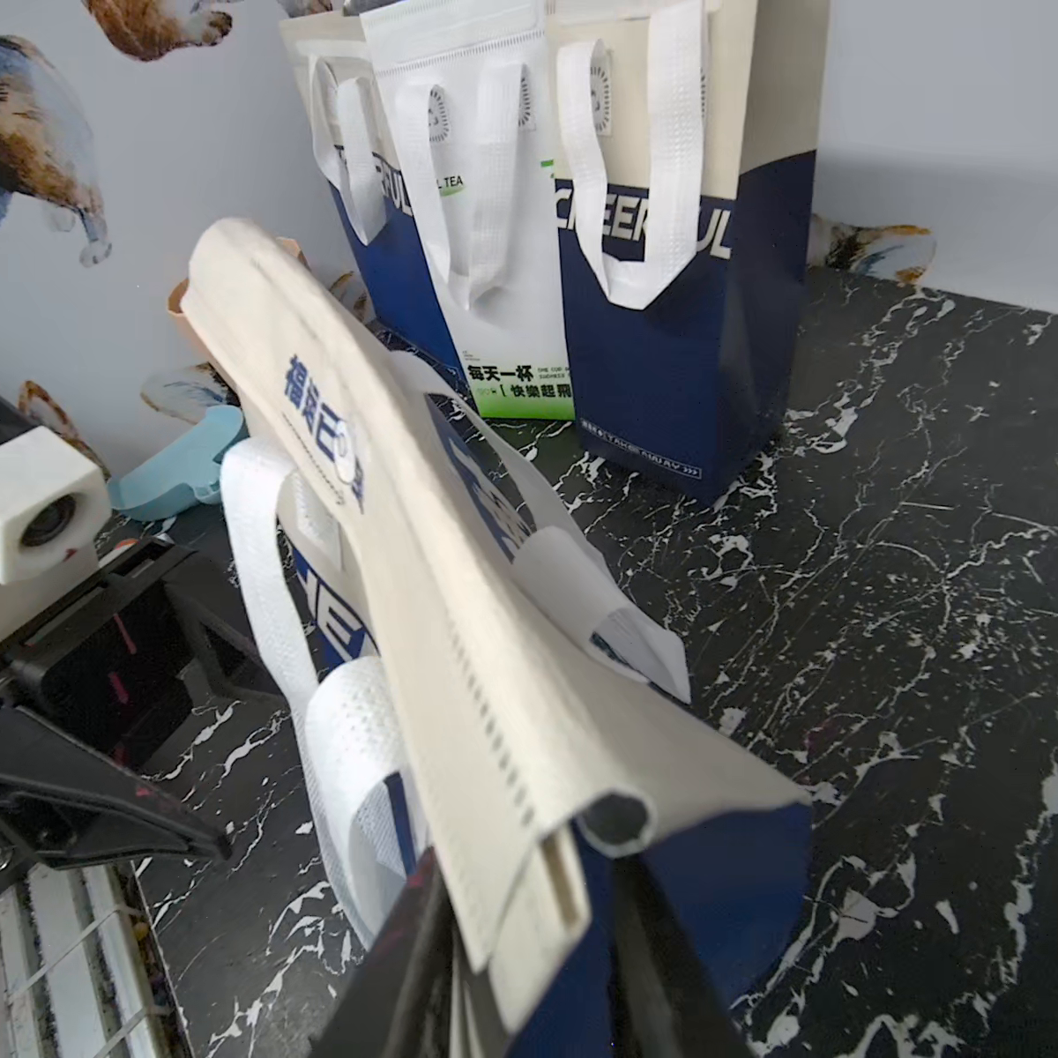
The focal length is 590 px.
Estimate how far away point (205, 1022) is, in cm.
28.7
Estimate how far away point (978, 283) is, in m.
0.50
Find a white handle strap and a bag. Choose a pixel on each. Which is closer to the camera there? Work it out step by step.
White handle strap: pixel (490, 152), depth ≈ 35.8 cm
Bag: pixel (684, 82), depth ≈ 25.7 cm
Comparison: 25.7 < 35.8
Closer: bag
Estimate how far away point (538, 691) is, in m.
0.07
